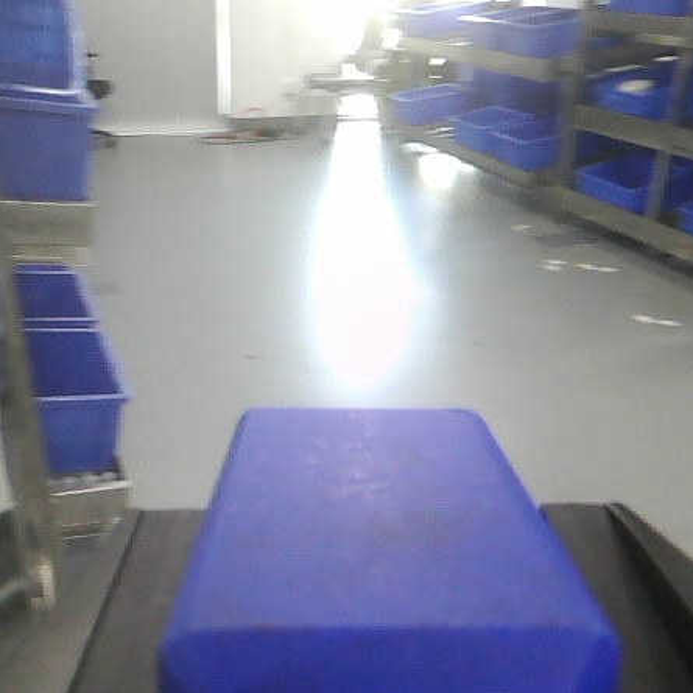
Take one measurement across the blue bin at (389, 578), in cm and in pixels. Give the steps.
Actual span ≈ 4.1 cm
Edge pixels: (184, 578), (581, 578)
Apparent span = 581 - 184 = 397 px
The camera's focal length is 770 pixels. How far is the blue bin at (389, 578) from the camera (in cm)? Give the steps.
Depth = focal length * actual span / apparent span = 770 * 4.1 / 397 = 8.0 cm
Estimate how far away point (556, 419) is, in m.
2.097
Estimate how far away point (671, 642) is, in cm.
8.6
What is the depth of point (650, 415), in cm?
211.5
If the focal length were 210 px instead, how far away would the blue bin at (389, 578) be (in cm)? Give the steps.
Depth = focal length * actual span / apparent span = 210 * 4.1 / 397 = 2.2 cm
